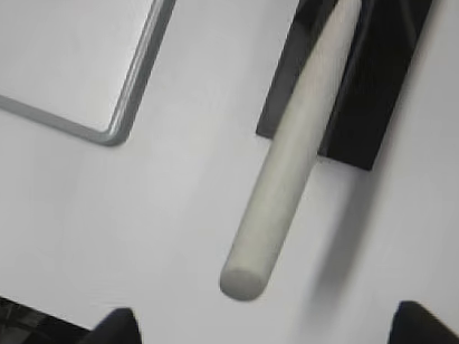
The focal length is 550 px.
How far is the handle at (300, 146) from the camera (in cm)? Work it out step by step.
True size ~ 1.8 cm
Edge pixels: (275, 137), (316, 153)
Size in the image = sqrt((316 - 275)**2 + (153 - 137)**2) = 44 px
Depth = focal length * true size / size in the image = 550 * 1.8 / 44 = 22.5 cm
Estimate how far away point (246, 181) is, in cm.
36.0
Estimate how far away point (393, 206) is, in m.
0.352
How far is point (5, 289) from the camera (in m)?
0.377
